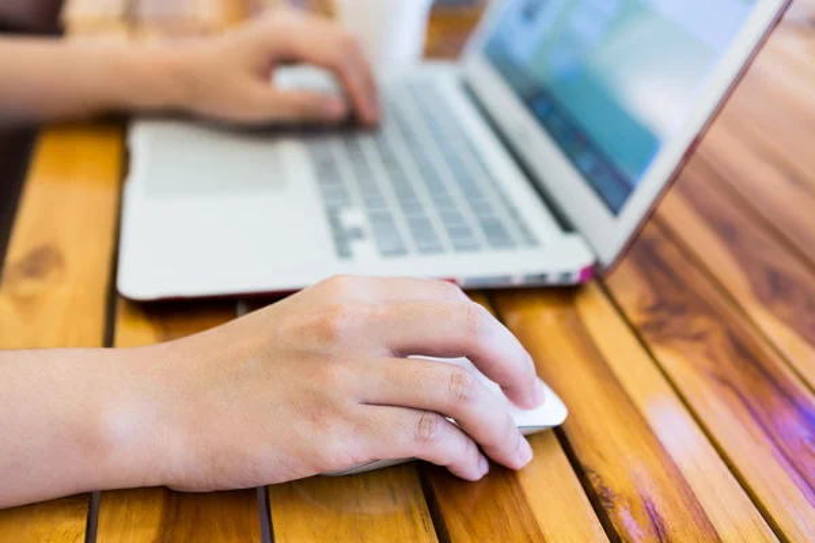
Operator: Which is nearest the camera out of the laptop keyboard and the spot at pixel [169, 407]?
Robot: the spot at pixel [169, 407]
Operator: What's the z-distance of the white computer mouse from the camera?
Robot: 455 millimeters
Operator: Has the laptop trackpad got more than 460 millimeters of space between it and the camera? Answer yes or no.
Robot: yes
Operator: What's the depth of the spot at pixel [330, 255] in this frame?
Robot: 522 millimeters
